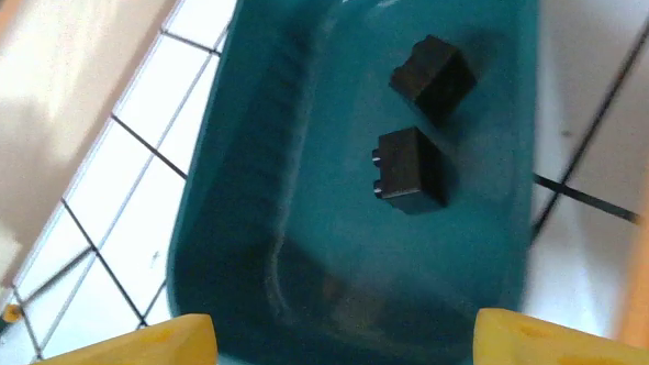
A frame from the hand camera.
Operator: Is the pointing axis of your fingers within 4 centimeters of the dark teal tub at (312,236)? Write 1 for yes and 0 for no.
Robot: 0
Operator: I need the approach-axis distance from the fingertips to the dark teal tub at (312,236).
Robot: Around 136 millimeters forward.
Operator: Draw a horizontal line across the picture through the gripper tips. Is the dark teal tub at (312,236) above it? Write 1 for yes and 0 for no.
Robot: 1.
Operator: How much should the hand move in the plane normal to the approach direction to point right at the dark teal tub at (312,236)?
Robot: Move the gripper 14 millimeters left and 69 millimeters down.
